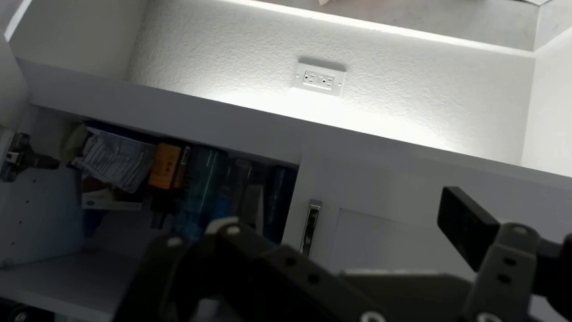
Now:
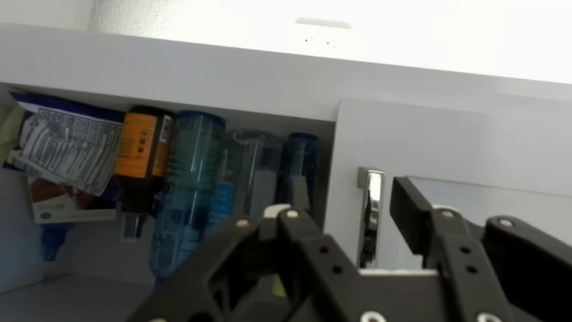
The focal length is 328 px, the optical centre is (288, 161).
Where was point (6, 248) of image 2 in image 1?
[61, 225]
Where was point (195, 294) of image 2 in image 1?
on the gripper
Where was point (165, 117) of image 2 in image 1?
[186, 147]
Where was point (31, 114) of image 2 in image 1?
[93, 134]
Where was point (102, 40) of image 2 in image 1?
[148, 91]
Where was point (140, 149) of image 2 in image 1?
[167, 169]
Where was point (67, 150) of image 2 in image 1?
[115, 161]
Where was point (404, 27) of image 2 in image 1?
[389, 73]
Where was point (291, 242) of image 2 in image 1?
on the gripper
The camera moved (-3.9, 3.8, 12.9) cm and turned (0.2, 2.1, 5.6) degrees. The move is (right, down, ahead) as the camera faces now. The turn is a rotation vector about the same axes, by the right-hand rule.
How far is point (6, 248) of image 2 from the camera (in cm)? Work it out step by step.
In image 1: (61, 225)
Lens distortion: small
With the camera's turn undone = (61, 225) rotated by (-0.2, -2.1, -5.6) degrees = (50, 251)
Parallax in x = 50 - 6 = 44 px
Pixels from centre = 50 - 288 = -238 px
Depth = (focal length * move right - pixels from centre * move ahead) / parallax = (328 * (-3.9) - (-238) * 12.9) / 44 = (-1279.2 - (-3070.2)) / 44 = 1791 / 44 = 40.7 cm
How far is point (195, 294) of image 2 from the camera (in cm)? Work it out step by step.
In image 1: it moves with the camera, so can't triangulate
Estimated depth ≈ 8.5 cm
